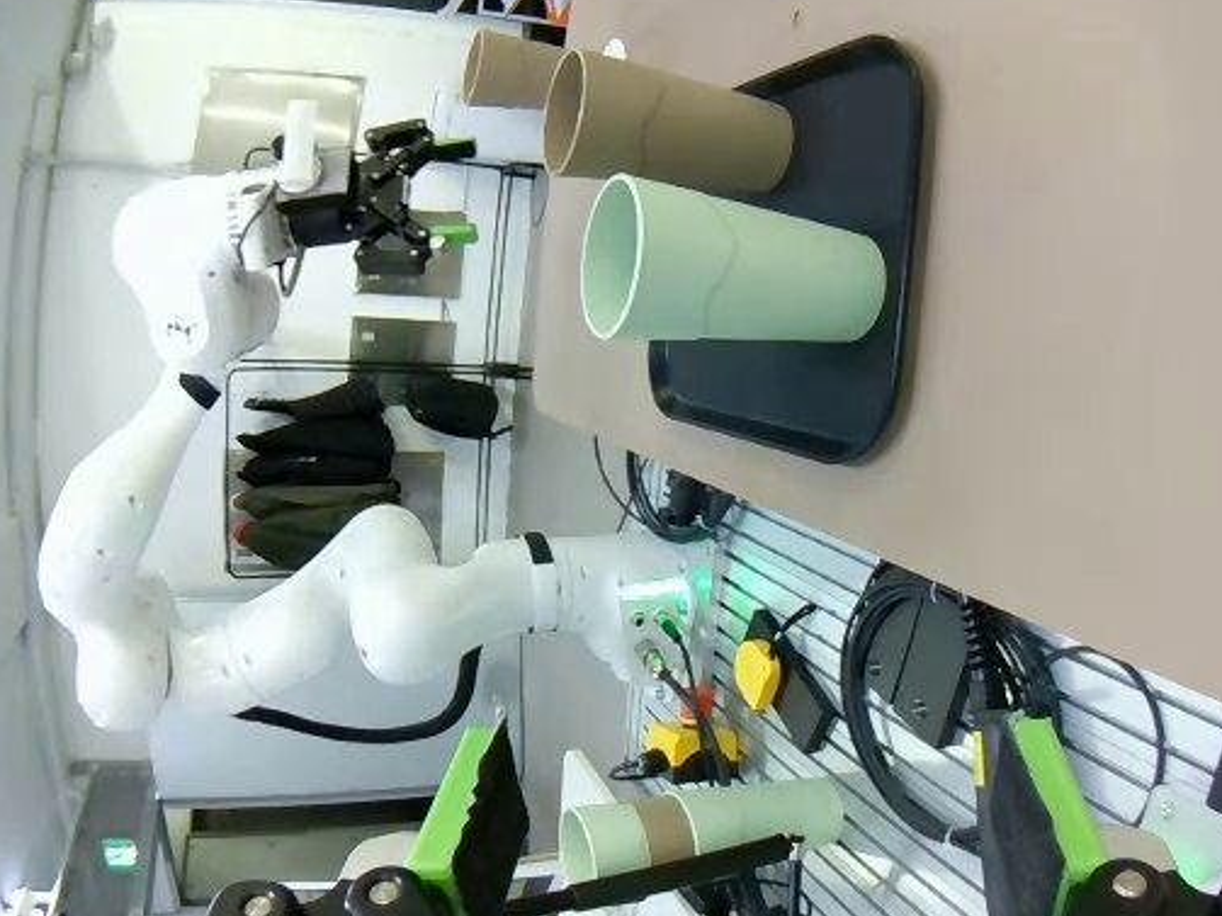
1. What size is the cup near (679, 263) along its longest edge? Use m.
0.172m.
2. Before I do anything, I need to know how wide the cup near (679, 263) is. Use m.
0.074m.
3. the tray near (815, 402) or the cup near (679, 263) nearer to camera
The cup.
